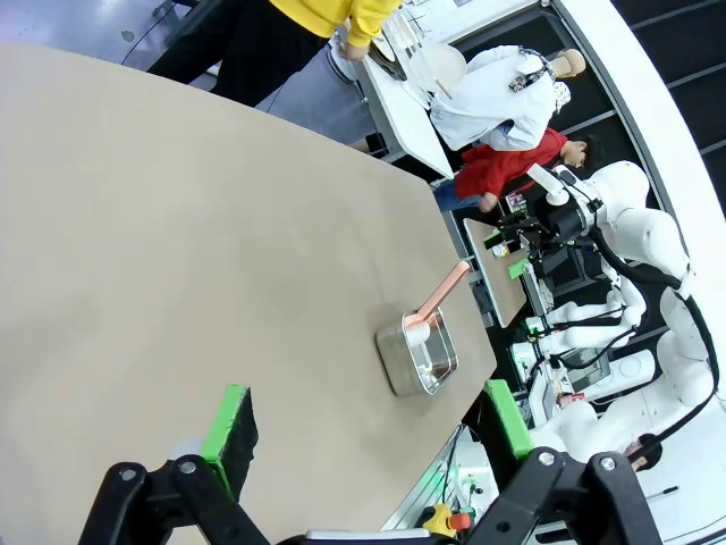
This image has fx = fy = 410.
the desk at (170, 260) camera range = 13.7 in
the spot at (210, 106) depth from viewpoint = 18.3 in
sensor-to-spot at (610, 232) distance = 24.6 in
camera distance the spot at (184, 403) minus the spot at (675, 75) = -97.6 in
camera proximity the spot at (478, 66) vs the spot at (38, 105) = the spot at (38, 105)
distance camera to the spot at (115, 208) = 12.2 in
